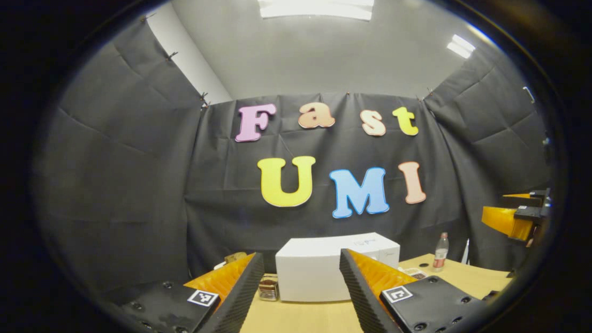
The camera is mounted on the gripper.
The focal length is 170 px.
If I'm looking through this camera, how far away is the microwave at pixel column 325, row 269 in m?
0.465 m
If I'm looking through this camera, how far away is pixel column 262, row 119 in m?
1.259 m
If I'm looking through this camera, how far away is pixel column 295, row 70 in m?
2.370 m
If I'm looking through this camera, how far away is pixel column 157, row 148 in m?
0.753 m
